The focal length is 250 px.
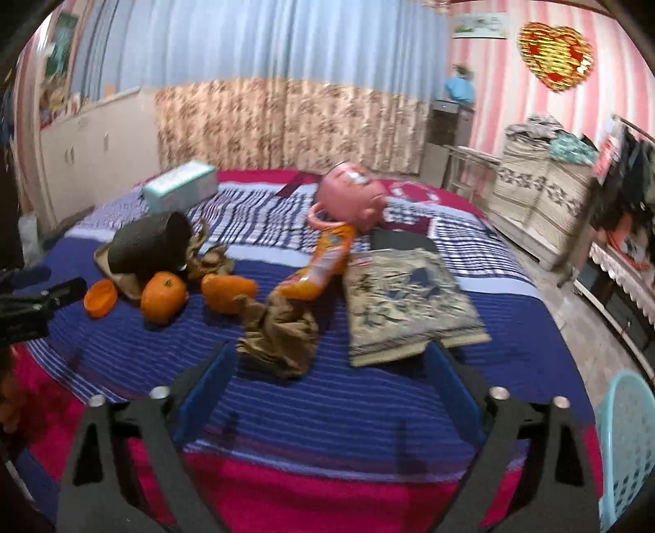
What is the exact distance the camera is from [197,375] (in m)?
0.076

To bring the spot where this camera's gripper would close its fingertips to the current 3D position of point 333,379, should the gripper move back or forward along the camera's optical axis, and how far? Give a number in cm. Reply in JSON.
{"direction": "forward", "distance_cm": 2.1}

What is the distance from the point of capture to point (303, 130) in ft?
7.134

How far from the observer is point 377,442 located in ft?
0.376

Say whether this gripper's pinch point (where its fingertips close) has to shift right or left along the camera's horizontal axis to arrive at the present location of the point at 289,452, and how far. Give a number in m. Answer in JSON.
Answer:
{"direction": "left", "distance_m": 0.022}

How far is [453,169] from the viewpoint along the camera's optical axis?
2266 millimetres

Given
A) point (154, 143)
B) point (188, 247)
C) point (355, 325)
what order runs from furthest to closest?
point (154, 143)
point (188, 247)
point (355, 325)

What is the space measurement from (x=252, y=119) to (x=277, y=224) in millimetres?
2154

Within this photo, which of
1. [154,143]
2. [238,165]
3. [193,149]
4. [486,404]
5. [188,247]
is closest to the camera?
[486,404]

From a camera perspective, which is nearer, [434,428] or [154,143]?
[434,428]

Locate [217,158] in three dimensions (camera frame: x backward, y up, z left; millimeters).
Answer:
(-2007, 1017, 1017)

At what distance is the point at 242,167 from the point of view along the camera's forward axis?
2157 millimetres

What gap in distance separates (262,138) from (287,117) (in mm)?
313

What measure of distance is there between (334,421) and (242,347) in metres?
0.073

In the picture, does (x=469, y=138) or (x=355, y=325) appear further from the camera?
(x=469, y=138)

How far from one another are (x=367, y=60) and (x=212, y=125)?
5.365 feet

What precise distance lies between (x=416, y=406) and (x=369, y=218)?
213 mm

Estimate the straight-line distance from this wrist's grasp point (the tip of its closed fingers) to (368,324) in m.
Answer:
0.048

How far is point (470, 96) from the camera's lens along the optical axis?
1890mm

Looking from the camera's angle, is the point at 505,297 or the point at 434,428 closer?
the point at 434,428

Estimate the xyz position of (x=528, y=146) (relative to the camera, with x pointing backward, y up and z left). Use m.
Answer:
(-1.244, 0.897, -1.466)

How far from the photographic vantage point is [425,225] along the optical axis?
0.340 metres

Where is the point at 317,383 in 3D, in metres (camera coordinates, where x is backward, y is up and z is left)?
(-0.147, -0.072, 0.007)

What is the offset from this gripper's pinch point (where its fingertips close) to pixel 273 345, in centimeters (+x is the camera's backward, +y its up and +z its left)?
(-1.3, -0.8, 3.4)

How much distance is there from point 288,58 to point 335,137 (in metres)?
0.958

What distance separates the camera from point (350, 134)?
2.348 meters

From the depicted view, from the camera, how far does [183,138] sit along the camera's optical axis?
1.760m
